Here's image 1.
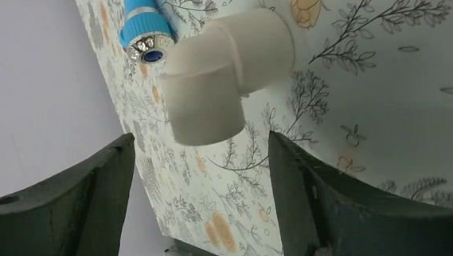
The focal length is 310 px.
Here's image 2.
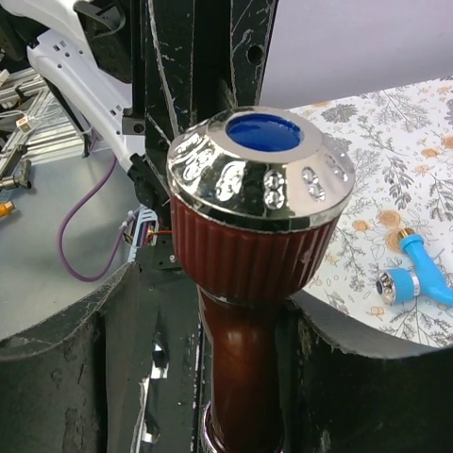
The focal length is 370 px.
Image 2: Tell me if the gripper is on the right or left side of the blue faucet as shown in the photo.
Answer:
left
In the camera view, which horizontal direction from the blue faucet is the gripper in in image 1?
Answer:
right
